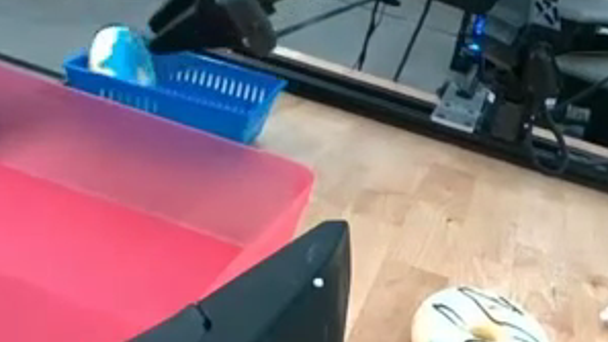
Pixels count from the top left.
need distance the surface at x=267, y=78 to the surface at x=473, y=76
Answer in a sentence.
Measured in 3D, the distance from the surface at x=267, y=78 to the surface at x=473, y=76 is 15.1 inches.

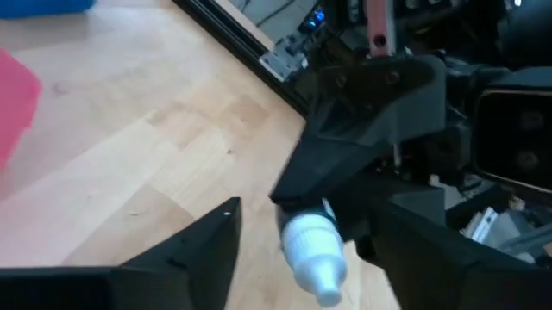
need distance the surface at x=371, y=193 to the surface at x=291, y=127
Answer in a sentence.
Measured in 3D, the distance from the surface at x=371, y=193 to the surface at x=291, y=127 is 11.7 inches.

